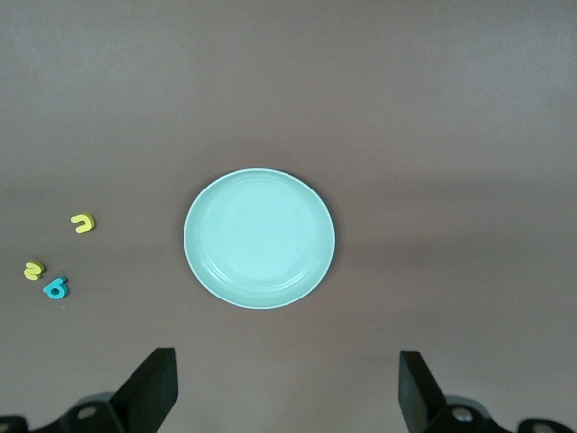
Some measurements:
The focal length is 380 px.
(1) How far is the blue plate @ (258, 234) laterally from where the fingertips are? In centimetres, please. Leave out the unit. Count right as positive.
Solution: -6.5
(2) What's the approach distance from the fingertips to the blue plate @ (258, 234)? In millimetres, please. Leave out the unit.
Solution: 360
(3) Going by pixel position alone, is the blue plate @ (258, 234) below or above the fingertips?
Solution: above
